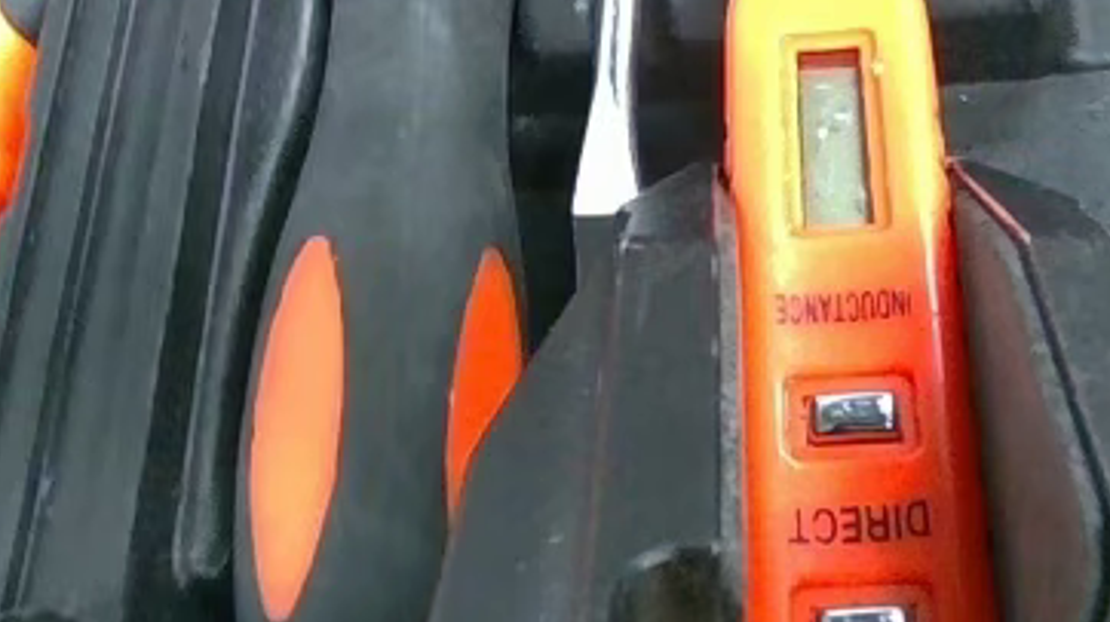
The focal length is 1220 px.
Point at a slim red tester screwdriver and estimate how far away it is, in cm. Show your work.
Position in the image: (826, 173)
Edge pixels: (731, 197), (949, 189)
Size in pixels = √((949 − 731)² + (197 − 189)²) = 218 px
Real size ≈ 1.6 cm
Distance from the camera = focal length × real size ÷ size in pixels = 1220 × 1.6 ÷ 218 = 9.0 cm
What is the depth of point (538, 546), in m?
0.061
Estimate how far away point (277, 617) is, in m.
0.099
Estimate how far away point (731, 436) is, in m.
0.067
